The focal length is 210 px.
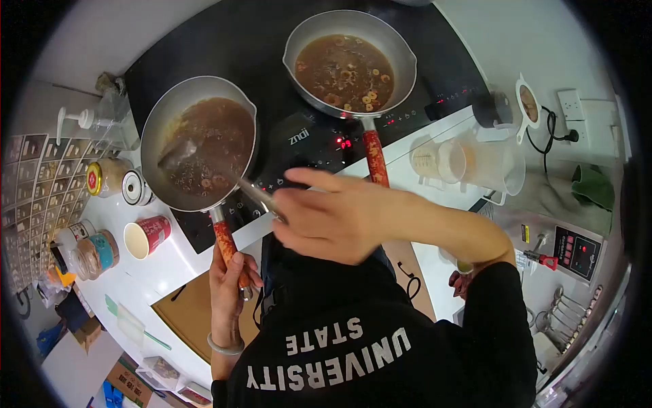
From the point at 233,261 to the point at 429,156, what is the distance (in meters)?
0.444

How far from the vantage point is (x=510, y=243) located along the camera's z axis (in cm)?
21.0

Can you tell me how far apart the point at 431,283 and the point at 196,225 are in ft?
2.222

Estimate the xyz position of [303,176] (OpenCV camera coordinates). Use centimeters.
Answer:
(-1.5, -3.2, 18.9)

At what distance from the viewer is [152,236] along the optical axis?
13.64 inches

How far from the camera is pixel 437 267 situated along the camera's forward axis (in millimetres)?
567

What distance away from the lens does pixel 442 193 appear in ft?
1.723

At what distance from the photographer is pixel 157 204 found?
16.04 inches

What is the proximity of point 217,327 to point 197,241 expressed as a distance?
7.60 inches

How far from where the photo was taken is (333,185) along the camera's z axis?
17.8 centimetres

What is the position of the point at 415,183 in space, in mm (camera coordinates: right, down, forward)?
(255, -74, 511)

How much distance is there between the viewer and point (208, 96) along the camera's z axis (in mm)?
311

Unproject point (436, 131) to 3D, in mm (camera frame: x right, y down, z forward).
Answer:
(323, -222, 486)

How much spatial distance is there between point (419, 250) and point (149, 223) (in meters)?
0.711

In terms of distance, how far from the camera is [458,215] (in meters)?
0.221

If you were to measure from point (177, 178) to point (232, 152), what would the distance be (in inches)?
5.04

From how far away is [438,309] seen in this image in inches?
24.14
